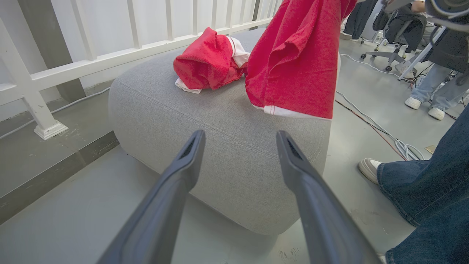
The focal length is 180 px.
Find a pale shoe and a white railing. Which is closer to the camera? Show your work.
Pale shoe: pixel (368, 170), depth: about 72.0 cm
White railing: pixel (92, 62), depth: about 59.5 cm
Depths: 59.5 < 72.0
Closer: white railing
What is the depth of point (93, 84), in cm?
81.4
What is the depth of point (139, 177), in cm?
57.4
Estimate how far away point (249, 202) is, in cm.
35.1
